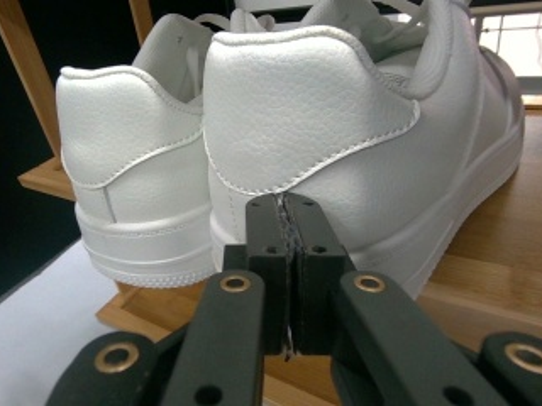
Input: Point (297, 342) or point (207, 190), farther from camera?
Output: point (207, 190)
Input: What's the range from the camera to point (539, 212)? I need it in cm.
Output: approx. 19.3 cm
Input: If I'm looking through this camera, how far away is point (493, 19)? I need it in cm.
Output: approx. 152.7 cm
